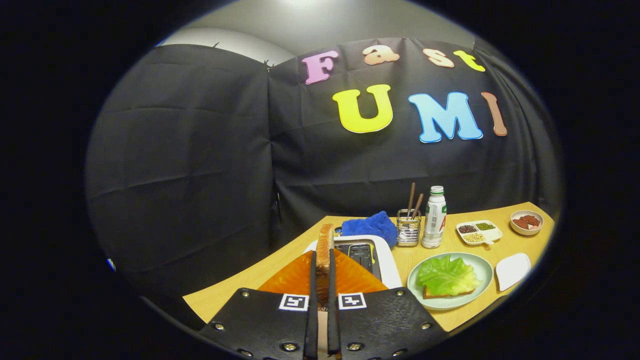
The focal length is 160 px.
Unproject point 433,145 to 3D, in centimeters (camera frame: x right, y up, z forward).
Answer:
(50.6, 22.0, 61.9)

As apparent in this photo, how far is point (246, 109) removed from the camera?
774mm

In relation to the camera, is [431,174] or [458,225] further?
[431,174]

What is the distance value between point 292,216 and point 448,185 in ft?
3.020

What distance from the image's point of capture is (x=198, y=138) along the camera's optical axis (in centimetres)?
53.7

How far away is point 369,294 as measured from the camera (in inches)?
2.47

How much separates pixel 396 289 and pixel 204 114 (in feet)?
2.945

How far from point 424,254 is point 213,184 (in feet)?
2.831

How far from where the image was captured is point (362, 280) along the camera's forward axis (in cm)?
8.4

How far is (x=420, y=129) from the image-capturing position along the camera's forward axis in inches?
25.06

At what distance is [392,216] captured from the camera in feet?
2.478

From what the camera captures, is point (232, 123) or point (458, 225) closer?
point (458, 225)

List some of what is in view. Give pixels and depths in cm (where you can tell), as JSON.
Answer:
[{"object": "pale green plate", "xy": [478, 267]}, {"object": "orange mat", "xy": [295, 278], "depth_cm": 8.9}, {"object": "white tray", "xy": [512, 270]}, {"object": "leafy greens", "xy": [446, 274], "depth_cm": 21.1}, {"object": "white toaster", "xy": [387, 265], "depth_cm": 15.3}]

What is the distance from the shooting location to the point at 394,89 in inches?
25.48

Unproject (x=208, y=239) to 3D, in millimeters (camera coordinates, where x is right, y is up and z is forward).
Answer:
(-529, -279, 569)

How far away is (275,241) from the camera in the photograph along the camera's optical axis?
987 millimetres

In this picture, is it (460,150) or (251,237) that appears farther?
(251,237)

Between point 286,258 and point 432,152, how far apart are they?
2.543 ft
